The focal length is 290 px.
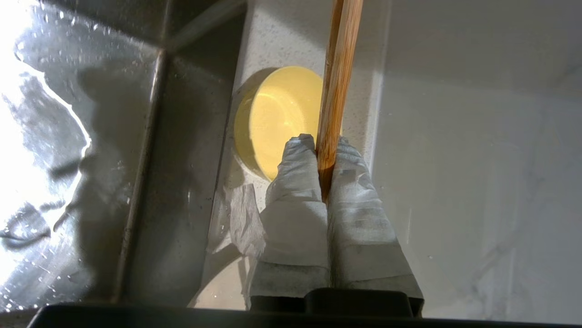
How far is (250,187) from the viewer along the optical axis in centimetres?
30.8

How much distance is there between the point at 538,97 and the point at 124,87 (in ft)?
1.62

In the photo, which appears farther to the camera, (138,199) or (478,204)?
(138,199)

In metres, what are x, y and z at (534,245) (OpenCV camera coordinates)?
(0.212, 0.071, 0.255)

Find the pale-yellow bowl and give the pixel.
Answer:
(277, 113)

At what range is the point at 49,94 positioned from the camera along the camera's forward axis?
0.36 meters

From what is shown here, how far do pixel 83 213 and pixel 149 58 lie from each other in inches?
9.37

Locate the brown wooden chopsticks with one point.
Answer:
(338, 69)

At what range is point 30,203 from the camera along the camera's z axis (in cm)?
35.4

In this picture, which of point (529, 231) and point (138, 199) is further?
point (138, 199)

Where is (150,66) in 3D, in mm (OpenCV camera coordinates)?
(-215, -148, 441)

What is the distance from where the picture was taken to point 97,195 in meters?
0.40

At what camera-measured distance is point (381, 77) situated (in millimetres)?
383

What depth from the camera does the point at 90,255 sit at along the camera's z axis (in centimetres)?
39.1

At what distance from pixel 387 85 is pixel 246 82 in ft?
0.61

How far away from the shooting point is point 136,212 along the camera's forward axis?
0.43 metres

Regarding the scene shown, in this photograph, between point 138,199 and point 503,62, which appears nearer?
point 503,62

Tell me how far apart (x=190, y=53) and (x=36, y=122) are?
0.677ft

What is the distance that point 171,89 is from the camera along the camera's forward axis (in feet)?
1.36
